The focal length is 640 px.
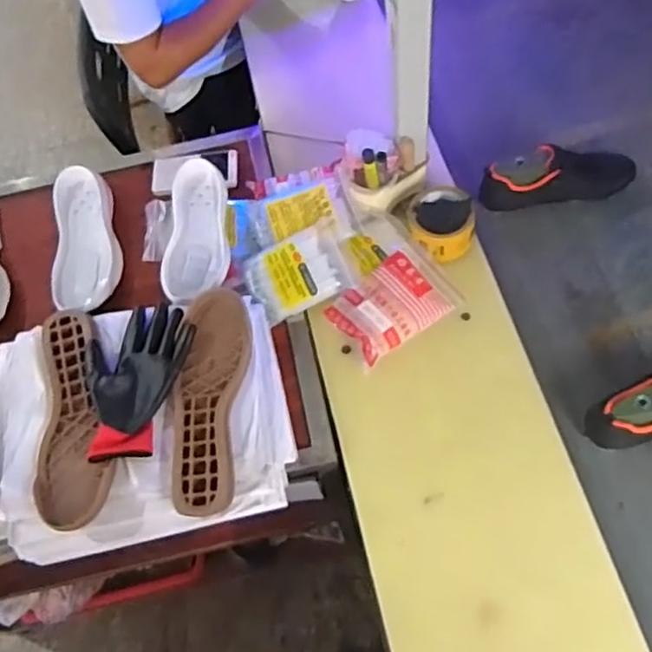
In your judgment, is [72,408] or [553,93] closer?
[72,408]

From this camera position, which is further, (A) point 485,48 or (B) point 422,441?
(A) point 485,48

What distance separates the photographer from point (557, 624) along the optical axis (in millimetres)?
691

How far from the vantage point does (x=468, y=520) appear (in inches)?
29.95

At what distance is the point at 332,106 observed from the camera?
1079 millimetres

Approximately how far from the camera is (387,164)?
91.0cm

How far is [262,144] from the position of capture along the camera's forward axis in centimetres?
105.5

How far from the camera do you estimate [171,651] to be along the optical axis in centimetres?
140.8

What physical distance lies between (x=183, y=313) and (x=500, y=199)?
529 millimetres

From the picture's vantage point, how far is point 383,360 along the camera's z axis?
0.848 metres

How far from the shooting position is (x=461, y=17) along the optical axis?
1.228m

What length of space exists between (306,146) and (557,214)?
1.384 ft

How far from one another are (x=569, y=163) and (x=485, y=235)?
170 millimetres

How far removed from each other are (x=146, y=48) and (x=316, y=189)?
419mm

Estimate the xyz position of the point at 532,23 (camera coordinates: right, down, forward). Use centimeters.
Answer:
(39.4, -57.6, 121.4)

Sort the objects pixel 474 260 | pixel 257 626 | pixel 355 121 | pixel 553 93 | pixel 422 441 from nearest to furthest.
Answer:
pixel 422 441 < pixel 474 260 < pixel 355 121 < pixel 553 93 < pixel 257 626

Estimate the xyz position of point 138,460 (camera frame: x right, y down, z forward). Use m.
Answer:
(-0.228, 0.164, 0.775)

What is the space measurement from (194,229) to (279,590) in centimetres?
89.1

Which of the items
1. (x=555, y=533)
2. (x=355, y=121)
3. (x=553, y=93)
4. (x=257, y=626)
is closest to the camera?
(x=555, y=533)

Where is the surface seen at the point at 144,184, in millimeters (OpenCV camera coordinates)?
(-296, -231, 1036)

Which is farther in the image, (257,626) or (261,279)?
(257,626)

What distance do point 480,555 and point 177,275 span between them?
1.778 ft

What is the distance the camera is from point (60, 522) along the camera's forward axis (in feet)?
2.464
